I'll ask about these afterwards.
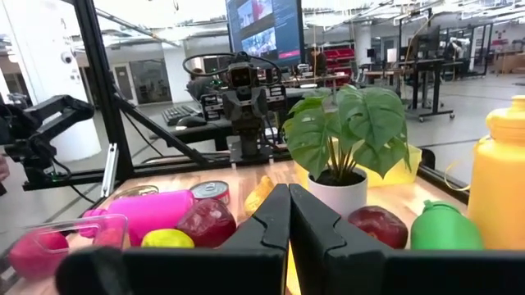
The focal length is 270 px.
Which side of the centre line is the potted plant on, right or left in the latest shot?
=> Right
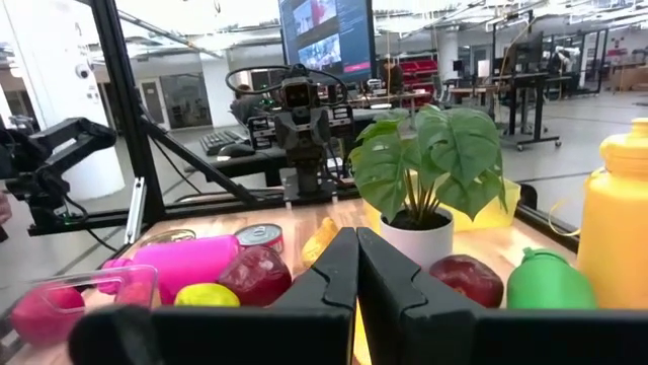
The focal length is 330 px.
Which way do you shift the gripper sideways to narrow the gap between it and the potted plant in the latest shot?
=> Right
